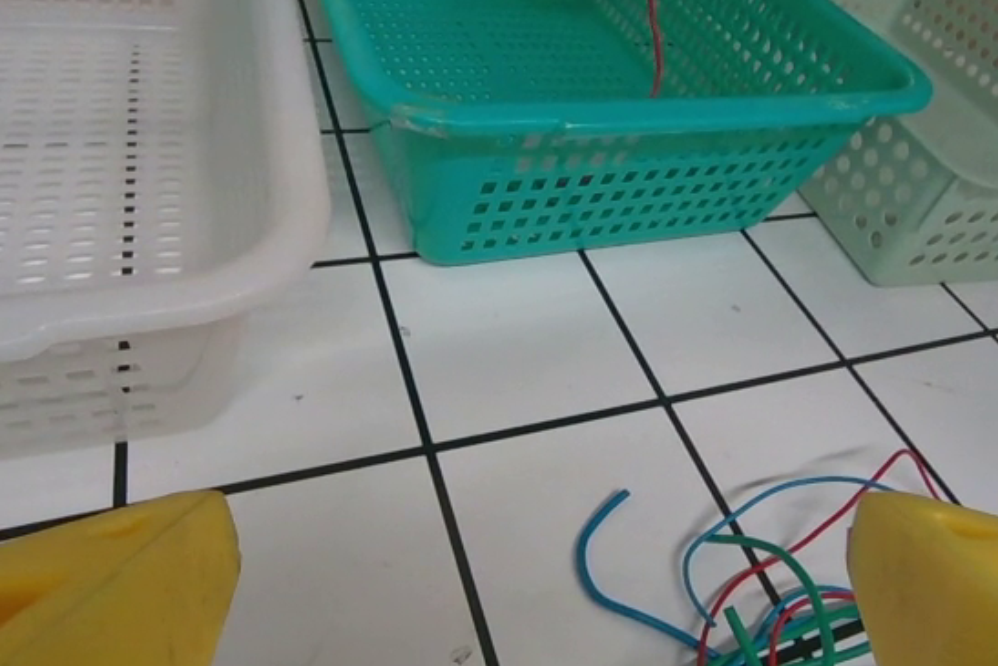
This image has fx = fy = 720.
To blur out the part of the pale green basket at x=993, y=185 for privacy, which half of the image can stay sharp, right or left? left
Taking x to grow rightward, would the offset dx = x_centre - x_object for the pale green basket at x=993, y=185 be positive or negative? negative
